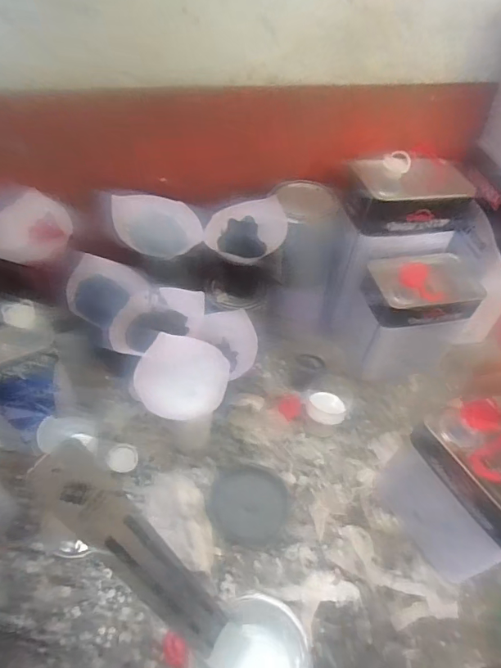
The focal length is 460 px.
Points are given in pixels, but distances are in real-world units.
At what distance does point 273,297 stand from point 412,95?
1.190 feet

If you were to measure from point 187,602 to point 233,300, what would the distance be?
19.67 inches

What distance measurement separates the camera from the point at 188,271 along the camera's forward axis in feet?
2.348

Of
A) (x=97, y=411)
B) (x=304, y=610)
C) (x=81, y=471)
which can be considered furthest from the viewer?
(x=97, y=411)

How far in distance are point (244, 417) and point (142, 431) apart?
15.7 centimetres

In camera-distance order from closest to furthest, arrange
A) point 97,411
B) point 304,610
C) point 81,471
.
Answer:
point 304,610, point 81,471, point 97,411

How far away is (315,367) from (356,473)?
0.595ft

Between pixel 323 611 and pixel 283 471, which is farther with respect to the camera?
pixel 283 471

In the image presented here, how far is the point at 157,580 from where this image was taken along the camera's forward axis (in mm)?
282

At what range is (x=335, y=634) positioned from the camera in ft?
1.815

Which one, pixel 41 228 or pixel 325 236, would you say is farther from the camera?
pixel 325 236

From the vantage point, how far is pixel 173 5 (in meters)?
0.524

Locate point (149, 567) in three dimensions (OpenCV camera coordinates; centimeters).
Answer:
(-6.1, 14.1, 27.8)

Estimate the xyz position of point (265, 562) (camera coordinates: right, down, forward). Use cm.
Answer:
(1.9, 29.5, 59.3)

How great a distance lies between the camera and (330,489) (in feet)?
2.178

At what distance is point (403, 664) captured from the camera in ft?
1.786

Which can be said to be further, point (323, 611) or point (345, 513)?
point (345, 513)

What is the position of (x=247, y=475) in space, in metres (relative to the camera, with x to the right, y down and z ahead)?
(-0.004, 0.192, 0.627)

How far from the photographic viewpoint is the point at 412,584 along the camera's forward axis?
1.952ft

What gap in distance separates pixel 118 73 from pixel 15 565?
622 millimetres

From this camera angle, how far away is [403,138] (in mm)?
719

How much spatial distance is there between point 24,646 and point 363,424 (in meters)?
0.534

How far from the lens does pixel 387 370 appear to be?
792 millimetres
